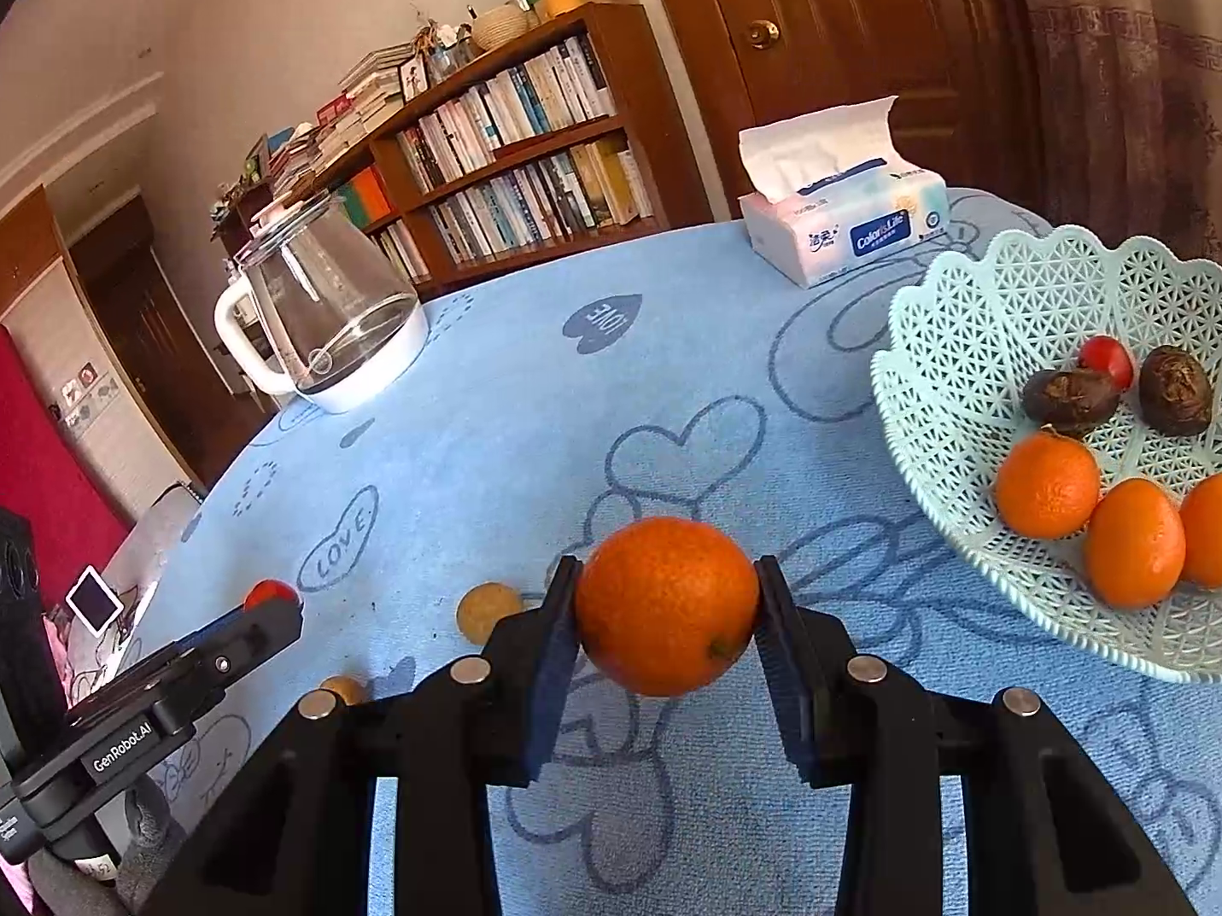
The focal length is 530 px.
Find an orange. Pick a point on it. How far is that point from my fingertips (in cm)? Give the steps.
Where the fingertips would meet: at (669, 584), depth ≈ 12.9 cm
Orange: at (667, 595), depth ≈ 9.6 cm
Ahead = object depth − fingertip depth = 9.6 − 12.9 = -3.3 cm
Right of the fingertips ≈ -0.1 cm
Down from the fingertips ≈ -0.7 cm
Straight-line distance = √(ahead² + right² + down²) = √((-3.3)² + (-0.1)² + (-0.7)²) = 3.4 cm
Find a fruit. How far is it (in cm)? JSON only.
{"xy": [1046, 491], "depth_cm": 12.9}
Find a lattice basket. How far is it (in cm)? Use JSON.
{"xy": [975, 329], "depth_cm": 19.6}
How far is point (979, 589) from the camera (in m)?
0.147
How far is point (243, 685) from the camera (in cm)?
20.7
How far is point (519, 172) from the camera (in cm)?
117.3
